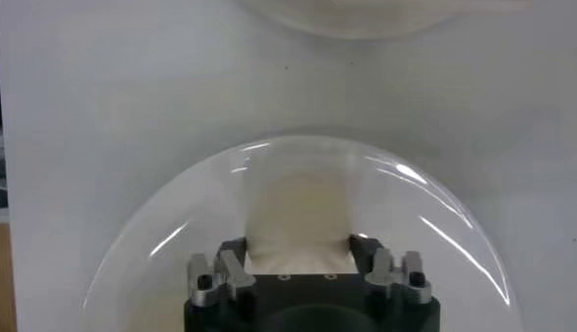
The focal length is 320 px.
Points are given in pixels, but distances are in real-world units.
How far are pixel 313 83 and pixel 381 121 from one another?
6.1 cm

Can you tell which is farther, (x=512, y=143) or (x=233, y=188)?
(x=512, y=143)

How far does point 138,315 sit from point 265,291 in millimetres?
130

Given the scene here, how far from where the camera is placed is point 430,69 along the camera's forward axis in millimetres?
255

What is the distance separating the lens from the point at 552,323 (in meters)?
0.252

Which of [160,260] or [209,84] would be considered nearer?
[160,260]

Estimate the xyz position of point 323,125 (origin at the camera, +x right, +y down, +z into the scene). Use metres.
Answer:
(0.027, -0.031, 0.251)

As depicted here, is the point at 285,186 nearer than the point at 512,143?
Yes

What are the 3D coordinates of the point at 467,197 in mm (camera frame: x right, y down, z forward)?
(140, 25, 252)

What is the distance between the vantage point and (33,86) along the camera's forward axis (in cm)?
24.5

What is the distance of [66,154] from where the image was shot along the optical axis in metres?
0.244

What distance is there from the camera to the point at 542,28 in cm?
25.7

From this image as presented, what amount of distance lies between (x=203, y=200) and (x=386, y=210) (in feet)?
0.430

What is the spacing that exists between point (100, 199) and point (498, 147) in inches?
12.30

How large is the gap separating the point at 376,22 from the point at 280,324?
22.4 cm

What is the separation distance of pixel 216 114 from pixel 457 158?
0.191 meters

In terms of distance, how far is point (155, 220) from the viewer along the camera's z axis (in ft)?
0.721

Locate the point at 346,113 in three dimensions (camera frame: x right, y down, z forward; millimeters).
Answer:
(45, -41, 252)

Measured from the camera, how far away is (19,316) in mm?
238

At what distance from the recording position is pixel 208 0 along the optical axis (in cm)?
25.2

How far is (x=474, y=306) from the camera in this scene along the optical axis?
23.1cm
